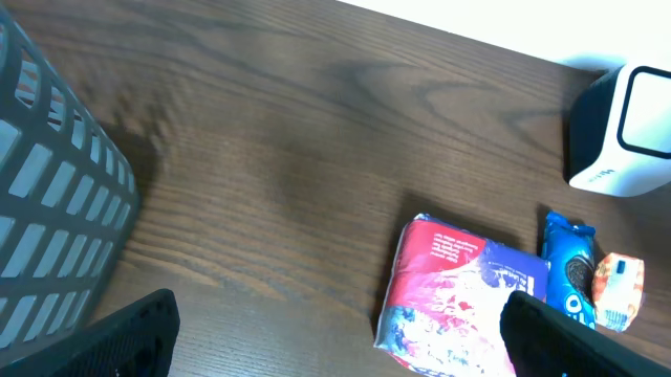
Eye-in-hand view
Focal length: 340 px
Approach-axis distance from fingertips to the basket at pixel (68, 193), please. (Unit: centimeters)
12.9
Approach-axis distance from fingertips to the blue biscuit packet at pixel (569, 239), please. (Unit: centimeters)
21.0
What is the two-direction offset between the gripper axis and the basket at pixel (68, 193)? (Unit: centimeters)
left by 17.9 / down by 2.9
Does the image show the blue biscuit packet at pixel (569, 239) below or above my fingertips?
above
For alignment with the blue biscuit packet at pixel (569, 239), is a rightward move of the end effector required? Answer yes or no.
yes
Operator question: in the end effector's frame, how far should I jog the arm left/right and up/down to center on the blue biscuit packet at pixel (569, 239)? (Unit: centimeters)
right by 23.1 / down by 12.1
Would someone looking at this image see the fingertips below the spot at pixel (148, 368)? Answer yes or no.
no
